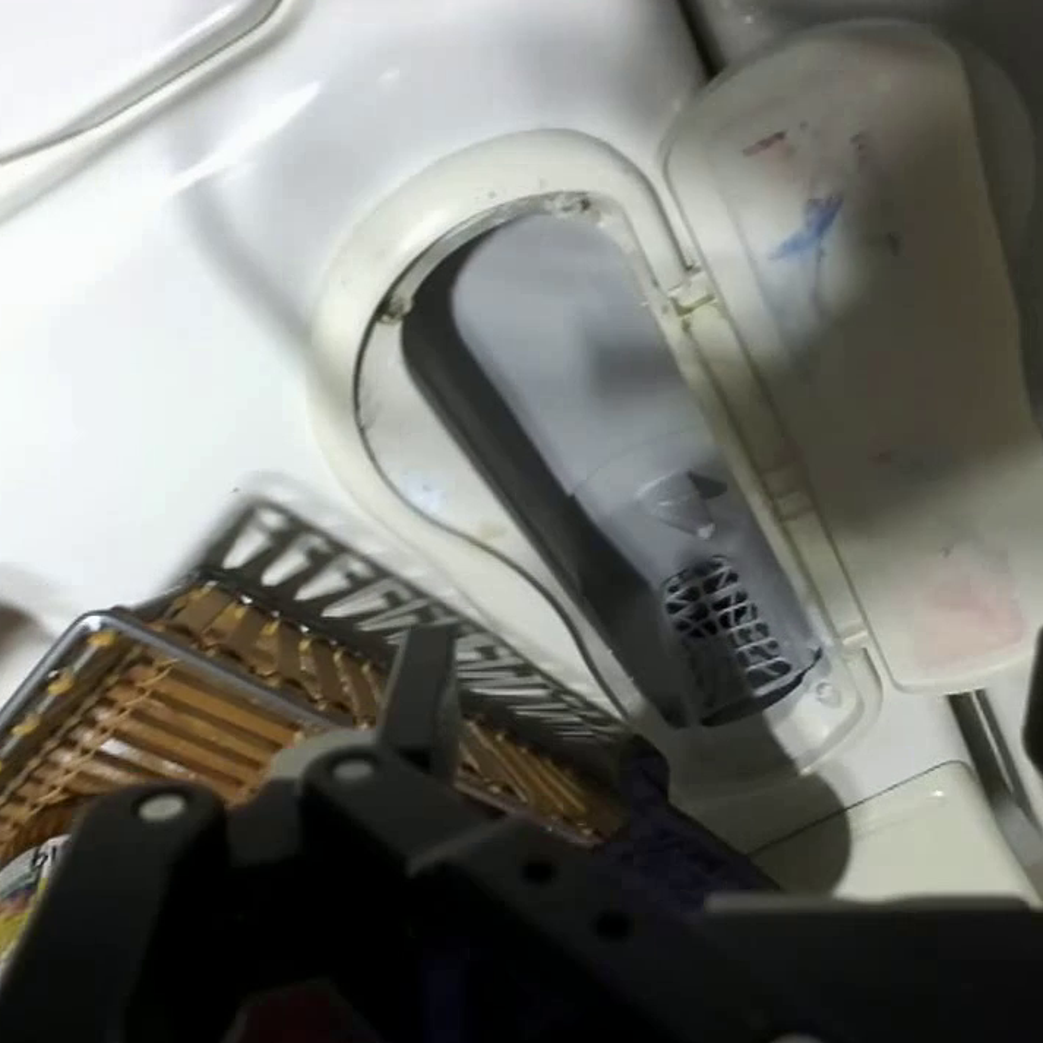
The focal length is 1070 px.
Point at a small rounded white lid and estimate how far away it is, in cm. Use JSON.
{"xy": [876, 394], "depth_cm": 37.7}
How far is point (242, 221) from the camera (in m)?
0.32
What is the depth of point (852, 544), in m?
0.42
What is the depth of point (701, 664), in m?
0.47
